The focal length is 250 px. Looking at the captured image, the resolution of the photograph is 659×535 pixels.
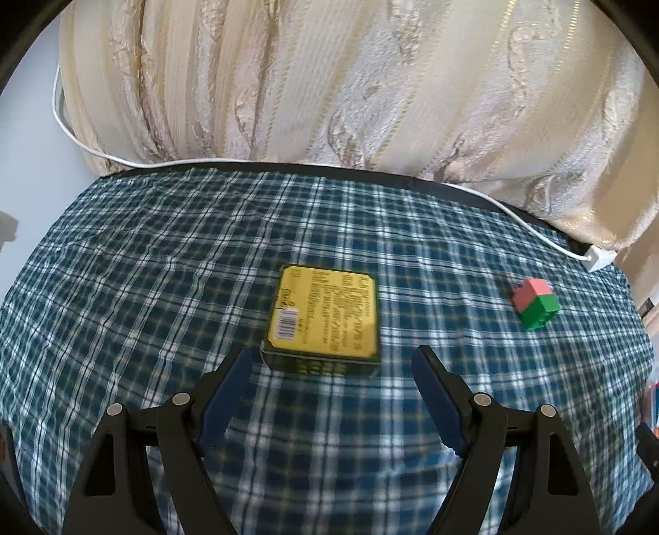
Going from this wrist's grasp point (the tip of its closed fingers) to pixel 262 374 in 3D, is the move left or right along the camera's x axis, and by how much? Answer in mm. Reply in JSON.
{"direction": "left", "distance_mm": 42}

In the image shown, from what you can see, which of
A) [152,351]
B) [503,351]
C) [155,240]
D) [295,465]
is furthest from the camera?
[155,240]

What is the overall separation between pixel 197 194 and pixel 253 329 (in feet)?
0.673

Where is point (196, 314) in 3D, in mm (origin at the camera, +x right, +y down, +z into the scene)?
(-100, 26, 169)

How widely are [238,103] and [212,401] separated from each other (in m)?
0.359

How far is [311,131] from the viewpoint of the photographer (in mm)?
299

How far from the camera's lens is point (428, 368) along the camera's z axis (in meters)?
0.090

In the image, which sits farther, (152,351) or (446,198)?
(446,198)

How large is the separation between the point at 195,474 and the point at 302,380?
111mm

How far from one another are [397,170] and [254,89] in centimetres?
23.4

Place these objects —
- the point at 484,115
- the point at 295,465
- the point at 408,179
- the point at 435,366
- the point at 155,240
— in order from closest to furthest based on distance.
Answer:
the point at 435,366 < the point at 295,465 < the point at 155,240 < the point at 484,115 < the point at 408,179

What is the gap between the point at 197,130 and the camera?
0.285m

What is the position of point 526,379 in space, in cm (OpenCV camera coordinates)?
(16.5, 8.5, 15.4)

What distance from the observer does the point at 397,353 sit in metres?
0.167

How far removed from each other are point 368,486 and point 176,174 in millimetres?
416

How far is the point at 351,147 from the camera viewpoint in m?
0.325

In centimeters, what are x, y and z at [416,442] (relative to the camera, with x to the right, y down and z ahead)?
(5.2, 9.9, 12.4)

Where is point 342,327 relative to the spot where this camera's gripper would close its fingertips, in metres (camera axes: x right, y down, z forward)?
(0.007, -0.007, 0.012)

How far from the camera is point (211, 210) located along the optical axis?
0.826 ft

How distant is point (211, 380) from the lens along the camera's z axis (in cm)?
7.8

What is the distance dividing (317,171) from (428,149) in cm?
16.0

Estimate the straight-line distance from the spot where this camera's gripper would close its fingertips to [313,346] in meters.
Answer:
0.009

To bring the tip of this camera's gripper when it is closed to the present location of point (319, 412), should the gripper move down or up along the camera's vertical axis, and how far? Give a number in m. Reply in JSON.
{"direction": "down", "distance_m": 0.045}

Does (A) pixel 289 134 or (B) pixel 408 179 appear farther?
(B) pixel 408 179

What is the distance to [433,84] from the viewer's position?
22.9 centimetres

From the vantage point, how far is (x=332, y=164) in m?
0.348

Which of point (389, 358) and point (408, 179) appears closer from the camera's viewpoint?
point (389, 358)
